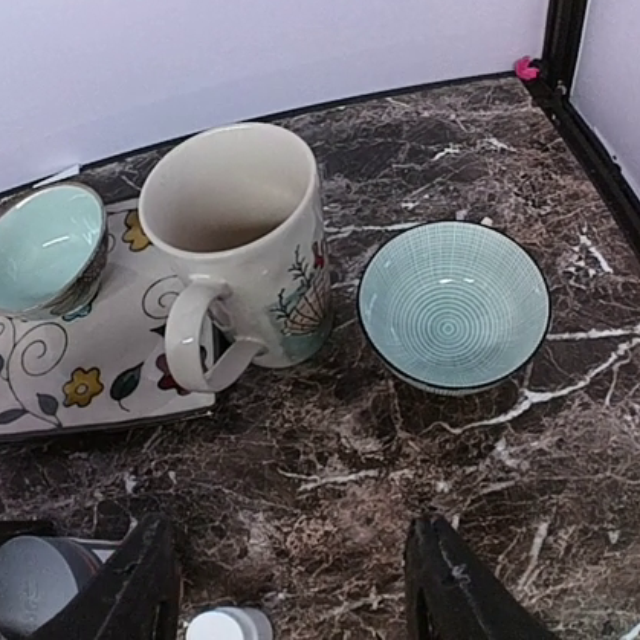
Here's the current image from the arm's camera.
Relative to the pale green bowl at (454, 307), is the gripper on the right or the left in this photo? left
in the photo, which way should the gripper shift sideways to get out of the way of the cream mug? right
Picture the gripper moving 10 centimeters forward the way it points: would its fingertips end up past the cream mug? no
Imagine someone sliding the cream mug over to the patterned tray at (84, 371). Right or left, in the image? left
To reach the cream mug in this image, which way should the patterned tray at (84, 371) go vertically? up
